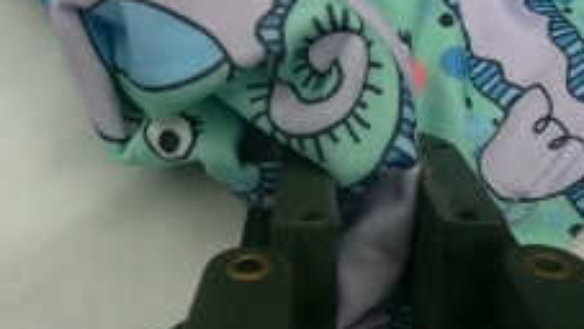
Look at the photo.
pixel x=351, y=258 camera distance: 86 mm.
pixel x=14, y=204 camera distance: 114 mm.
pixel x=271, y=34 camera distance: 78 mm.
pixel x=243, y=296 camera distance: 66 mm.
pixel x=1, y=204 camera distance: 114 mm.
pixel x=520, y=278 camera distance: 67 mm.
